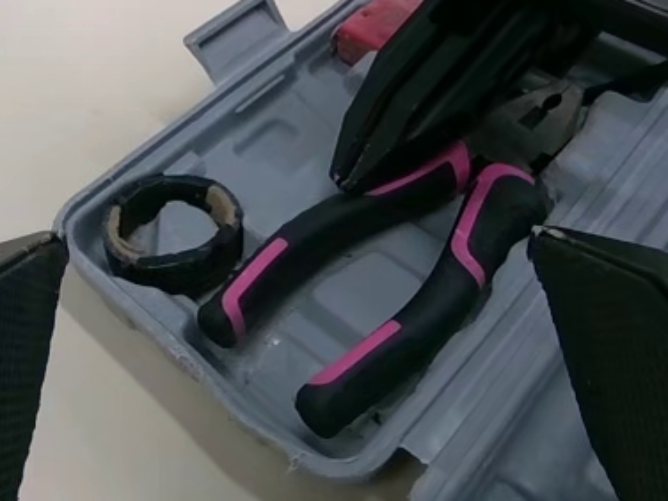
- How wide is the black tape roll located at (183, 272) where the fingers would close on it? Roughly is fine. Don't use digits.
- forty-two millimetres
